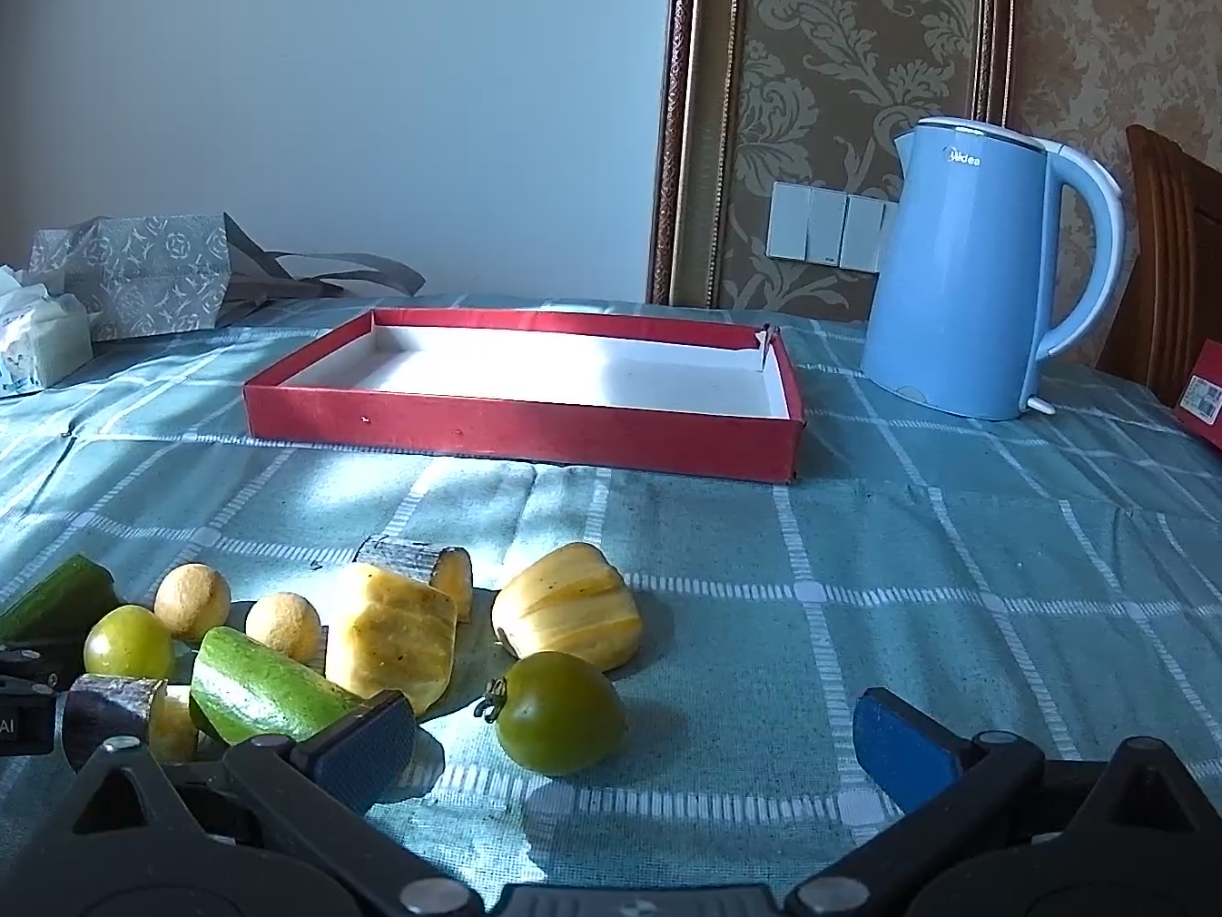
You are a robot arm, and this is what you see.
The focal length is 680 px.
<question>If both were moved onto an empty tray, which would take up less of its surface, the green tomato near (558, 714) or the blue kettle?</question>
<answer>the green tomato</answer>
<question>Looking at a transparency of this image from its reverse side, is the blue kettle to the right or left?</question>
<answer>left</answer>
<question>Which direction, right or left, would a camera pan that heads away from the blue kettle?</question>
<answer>left</answer>
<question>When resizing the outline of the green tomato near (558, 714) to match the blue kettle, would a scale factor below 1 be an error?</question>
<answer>yes</answer>
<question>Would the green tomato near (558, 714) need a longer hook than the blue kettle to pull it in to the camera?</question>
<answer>no</answer>
